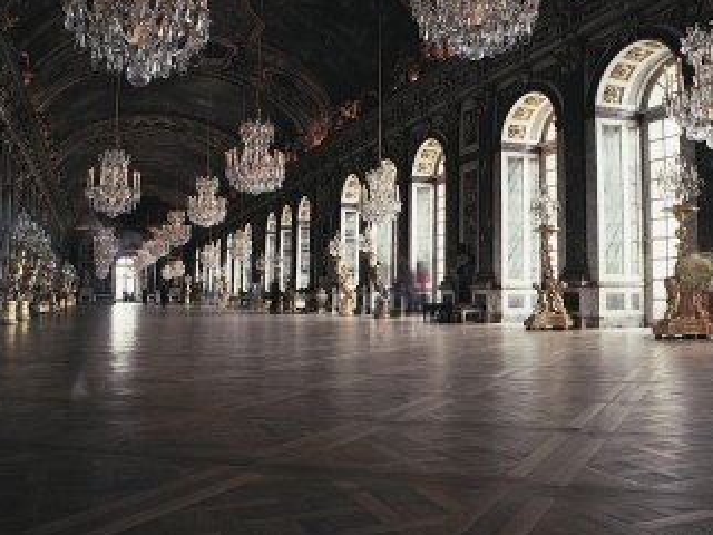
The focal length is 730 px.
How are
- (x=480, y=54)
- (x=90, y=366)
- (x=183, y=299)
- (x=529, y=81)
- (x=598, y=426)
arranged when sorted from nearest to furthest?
(x=598, y=426), (x=90, y=366), (x=480, y=54), (x=529, y=81), (x=183, y=299)

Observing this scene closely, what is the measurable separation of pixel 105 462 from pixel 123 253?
210 ft

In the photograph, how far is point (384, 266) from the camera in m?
21.8

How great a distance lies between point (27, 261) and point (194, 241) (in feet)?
142

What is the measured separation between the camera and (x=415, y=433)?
2.87m

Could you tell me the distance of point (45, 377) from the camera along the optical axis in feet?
16.6

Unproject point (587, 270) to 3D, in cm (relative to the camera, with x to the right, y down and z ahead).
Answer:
(392, 6, 1203)

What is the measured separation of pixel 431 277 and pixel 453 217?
307 centimetres

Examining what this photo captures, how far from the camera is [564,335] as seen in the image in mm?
9886

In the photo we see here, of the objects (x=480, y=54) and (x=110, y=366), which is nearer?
(x=110, y=366)

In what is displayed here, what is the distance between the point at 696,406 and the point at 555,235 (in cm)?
990

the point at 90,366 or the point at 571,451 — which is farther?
the point at 90,366

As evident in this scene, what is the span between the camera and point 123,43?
293 inches

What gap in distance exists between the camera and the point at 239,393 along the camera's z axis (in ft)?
13.7

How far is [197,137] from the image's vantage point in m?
34.9

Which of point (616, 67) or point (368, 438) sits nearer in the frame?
point (368, 438)

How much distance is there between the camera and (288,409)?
358cm

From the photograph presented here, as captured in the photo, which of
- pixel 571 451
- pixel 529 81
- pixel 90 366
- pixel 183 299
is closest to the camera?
pixel 571 451

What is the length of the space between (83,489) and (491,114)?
1394 cm

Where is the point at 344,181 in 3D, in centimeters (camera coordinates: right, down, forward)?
(-33, -276, 2379)

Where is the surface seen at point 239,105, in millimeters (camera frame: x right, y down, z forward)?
(-4291, -6105, 28563)

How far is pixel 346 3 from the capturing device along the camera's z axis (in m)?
18.5

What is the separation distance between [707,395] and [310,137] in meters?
24.2
